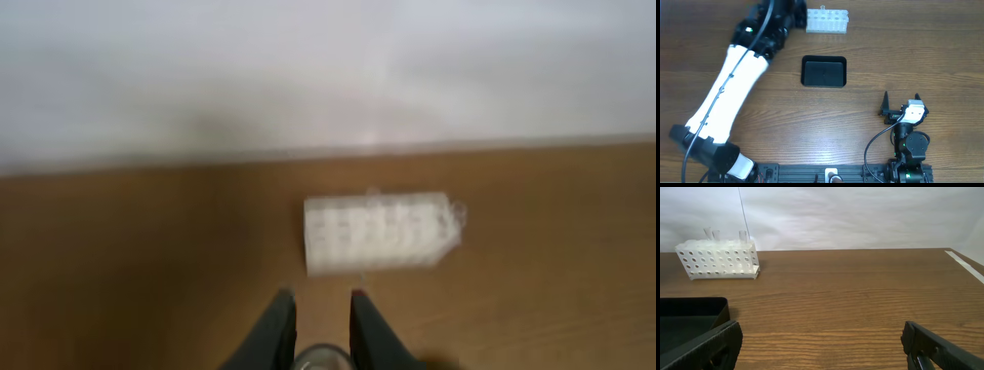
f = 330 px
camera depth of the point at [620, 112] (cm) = 55
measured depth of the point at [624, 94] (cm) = 51
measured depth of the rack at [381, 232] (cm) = 40
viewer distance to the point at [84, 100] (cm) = 42
